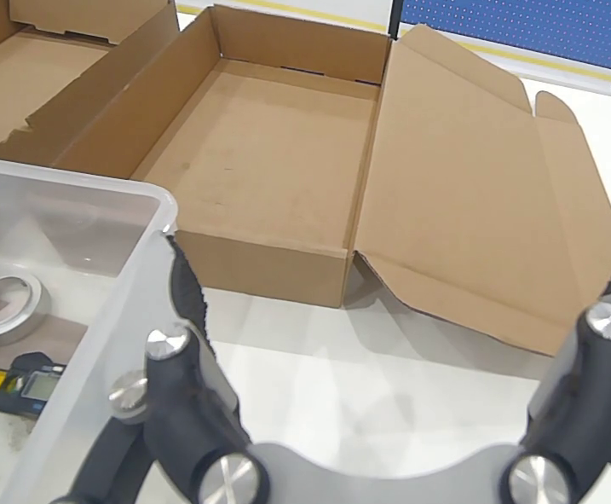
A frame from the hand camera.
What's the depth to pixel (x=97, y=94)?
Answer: ~15.7 inches
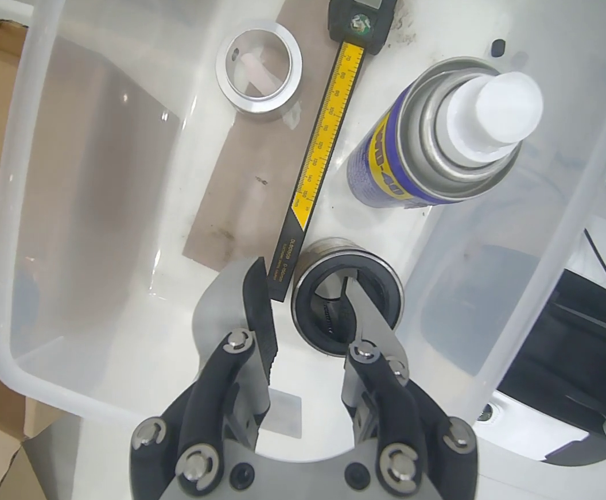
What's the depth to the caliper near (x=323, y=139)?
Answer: ~6.8 inches
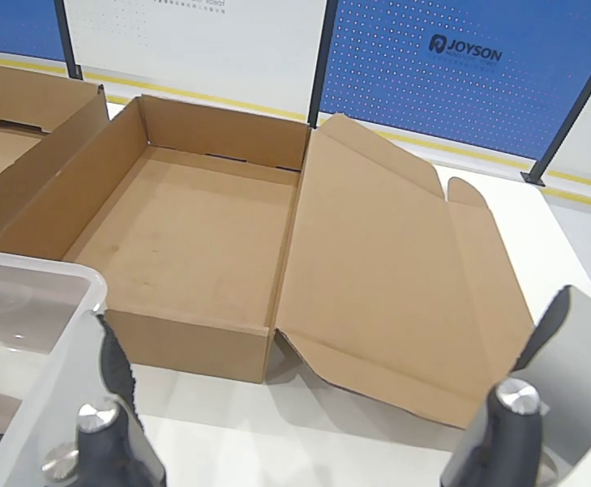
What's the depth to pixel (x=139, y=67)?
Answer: ~96.0 inches
